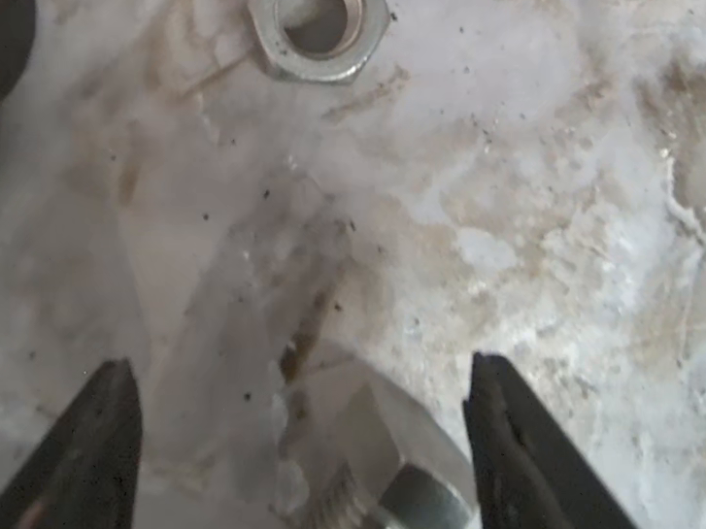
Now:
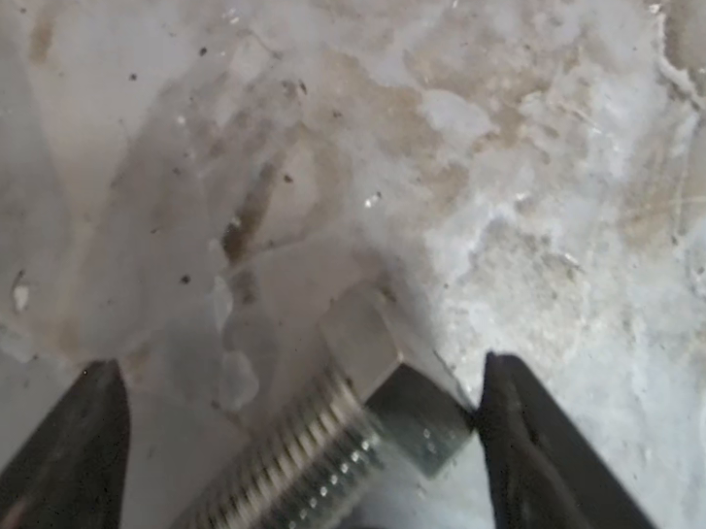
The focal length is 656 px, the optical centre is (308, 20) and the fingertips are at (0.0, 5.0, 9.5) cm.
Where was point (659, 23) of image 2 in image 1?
[668, 166]
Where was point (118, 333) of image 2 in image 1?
[189, 444]
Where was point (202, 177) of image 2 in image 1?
[263, 305]
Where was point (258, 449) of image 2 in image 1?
out of view
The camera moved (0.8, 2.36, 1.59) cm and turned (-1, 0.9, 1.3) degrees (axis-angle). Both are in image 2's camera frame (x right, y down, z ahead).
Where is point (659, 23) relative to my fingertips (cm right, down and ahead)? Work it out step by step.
Same point in image 1: (668, 166)
Lens distortion: small, but non-square pixels can throw off triangulation
Depth by eye ≈ 12.1 cm
Right of the camera = (x - centre x) × depth / focal length = (659 - 308) × 12.1 / 656 = 6.5 cm
Down from the camera = (y - centre y) × depth / focal length = (23 - 20) × 12.1 / 656 = 0.1 cm
From the fingertips = (right, down, depth) - fingertips = (6.5, 0.1, 12.1) - (0.0, 5.0, 9.5) = (6.5, -4.9, 2.6) cm
Would the fingertips close on that exact spot? no
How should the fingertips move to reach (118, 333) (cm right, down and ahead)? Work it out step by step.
Same point in image 1: (189, 444)
Lens distortion: small, but non-square pixels can throw off triangulation
Depth by eye ≈ 10.2 cm
Right of the camera ≈ -2.9 cm
Down from the camera ≈ 4.5 cm
From the fingertips = (right, down, depth) - fingertips = (-2.9, 4.5, 10.2) - (0.0, 5.0, 9.5) = (-2.9, -0.5, 0.7) cm
Would the fingertips close on that exact spot? maybe
